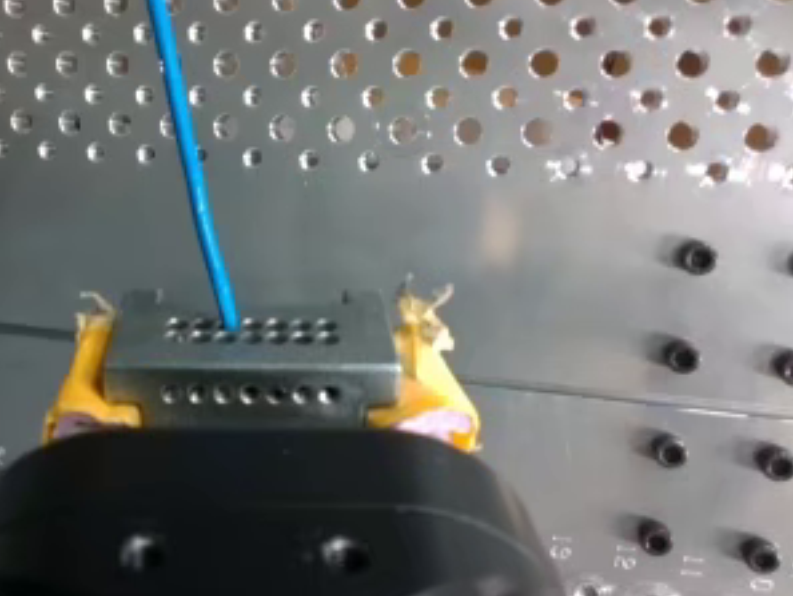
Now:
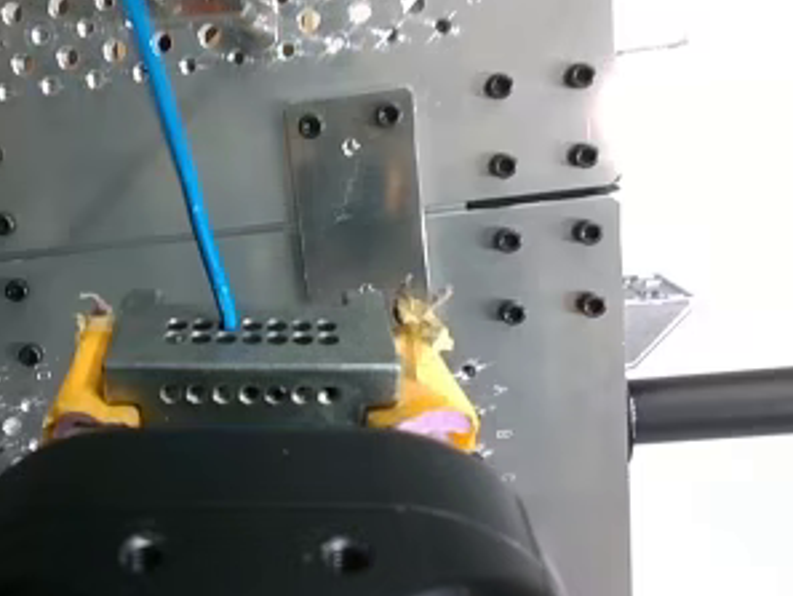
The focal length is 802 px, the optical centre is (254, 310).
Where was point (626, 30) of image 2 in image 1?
out of view
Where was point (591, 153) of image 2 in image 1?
out of view
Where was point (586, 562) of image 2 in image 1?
out of view
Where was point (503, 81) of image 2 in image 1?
out of view
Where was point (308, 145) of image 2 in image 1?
out of view
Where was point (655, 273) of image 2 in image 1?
out of view
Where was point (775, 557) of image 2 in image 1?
out of view
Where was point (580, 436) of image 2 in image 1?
out of view
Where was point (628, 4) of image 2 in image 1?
out of view
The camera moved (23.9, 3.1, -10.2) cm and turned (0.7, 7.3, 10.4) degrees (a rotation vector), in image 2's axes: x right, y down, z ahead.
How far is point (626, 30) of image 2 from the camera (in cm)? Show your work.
In image 1: out of view, so can't triangulate
Depth ≈ 32.5 cm
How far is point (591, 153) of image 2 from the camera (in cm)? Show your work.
In image 1: out of view, so can't triangulate
Depth ≈ 32.6 cm
